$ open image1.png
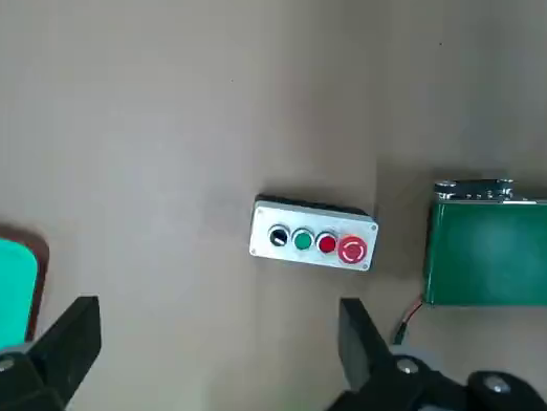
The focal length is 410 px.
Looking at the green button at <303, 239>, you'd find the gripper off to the left in this shot.
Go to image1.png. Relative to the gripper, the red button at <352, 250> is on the right.
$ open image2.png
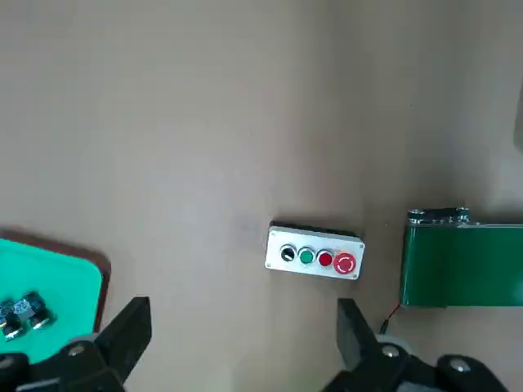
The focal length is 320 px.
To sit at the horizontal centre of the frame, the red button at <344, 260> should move left.
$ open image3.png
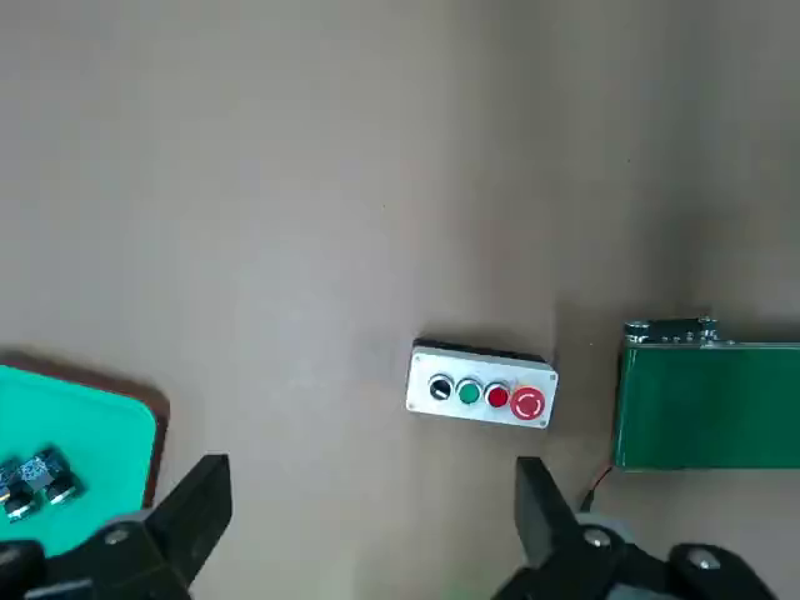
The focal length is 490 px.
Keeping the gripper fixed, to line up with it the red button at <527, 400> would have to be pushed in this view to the left.
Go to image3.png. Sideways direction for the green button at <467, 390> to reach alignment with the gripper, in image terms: left.
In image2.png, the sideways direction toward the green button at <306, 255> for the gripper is right.
